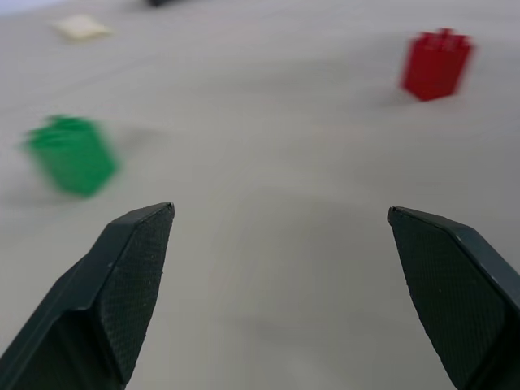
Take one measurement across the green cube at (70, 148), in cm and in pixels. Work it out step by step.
True size ≈ 5.4 cm
Edge pixels: (49, 119), (99, 188)
Apparent size = sqrt((99 - 49)^2 + (188 - 119)^2) = 85 px
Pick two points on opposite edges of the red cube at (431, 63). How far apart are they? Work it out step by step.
True size ≈ 4.3 cm
Edge pixels: (408, 55), (462, 74)
Apparent size = sqrt((462 - 408)^2 + (74 - 55)^2) = 57 px
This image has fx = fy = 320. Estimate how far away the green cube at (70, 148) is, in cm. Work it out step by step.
Distance = focal length * true size / apparent size = 320 * 5.4 / 85 = 20.3 cm
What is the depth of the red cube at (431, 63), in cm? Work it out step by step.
Distance = focal length * true size / apparent size = 320 * 4.3 / 57 = 24.1 cm
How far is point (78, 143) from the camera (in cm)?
19.2
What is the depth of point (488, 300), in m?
0.06
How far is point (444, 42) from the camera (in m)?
0.23
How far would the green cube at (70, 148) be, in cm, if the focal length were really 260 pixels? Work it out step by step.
Distance = focal length * true size / apparent size = 260 * 5.4 / 85 = 16.5 cm
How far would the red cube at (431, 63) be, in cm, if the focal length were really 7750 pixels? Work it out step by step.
Distance = focal length * true size / apparent size = 7750 * 4.3 / 57 = 584.6 cm
